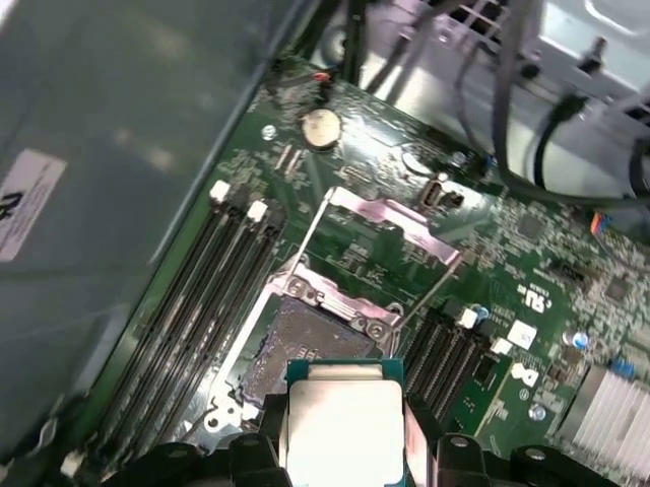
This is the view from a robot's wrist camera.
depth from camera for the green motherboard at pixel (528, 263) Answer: 8.4 inches
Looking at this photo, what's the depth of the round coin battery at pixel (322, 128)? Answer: 8.1 inches
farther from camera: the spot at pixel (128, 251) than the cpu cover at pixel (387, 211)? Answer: no
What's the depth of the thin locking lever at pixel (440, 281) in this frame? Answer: 8.3 inches
